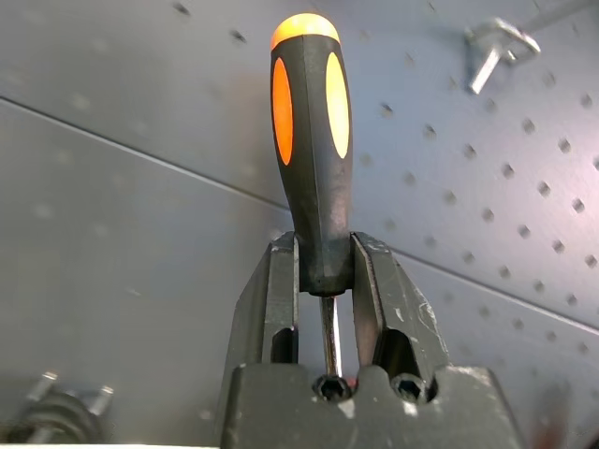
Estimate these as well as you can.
**Which is nearer to us in this shot, the screwdriver seen at (x=310, y=140) or the pegboard seen at (x=140, y=140)? Answer in a sentence.**
That would be the screwdriver.

**If I'm looking through this camera, how far away is the surface at (x=228, y=183) in inches? No need to be exact. Tell me briefly.**
Around 7 in.

**What distance is there between the surface at (x=228, y=183) and the screwdriver seen at (x=310, y=140) in inches? No need to be exact. Answer in a sentence.**
My estimate is 3 in.

**Estimate how far from the lens the surface at (x=179, y=146) is. Answer in inches. No need to be exact. Tell me briefly.**
Close to 6 in.

**Which is the closer of the two, the surface at (x=547, y=354) or the surface at (x=159, y=253)? Tell me briefly.**
the surface at (x=159, y=253)

**Depth reading at the surface at (x=191, y=244) in inches? No need to be exact. Tell me briefly.**
Roughly 7 in.

